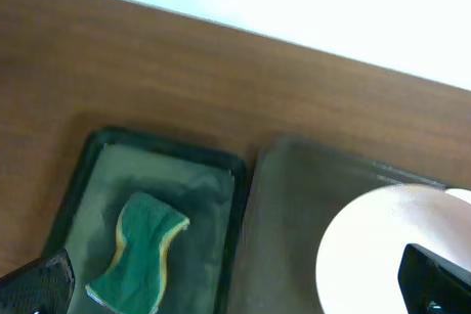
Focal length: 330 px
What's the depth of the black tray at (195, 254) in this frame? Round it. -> around 15 inches
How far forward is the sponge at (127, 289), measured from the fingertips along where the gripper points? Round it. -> around 6 inches
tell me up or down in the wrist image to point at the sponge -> down
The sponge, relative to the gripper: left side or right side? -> left
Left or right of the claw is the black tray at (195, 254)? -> left
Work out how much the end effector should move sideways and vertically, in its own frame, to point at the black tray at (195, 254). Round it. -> left by 2 inches / down by 8 inches
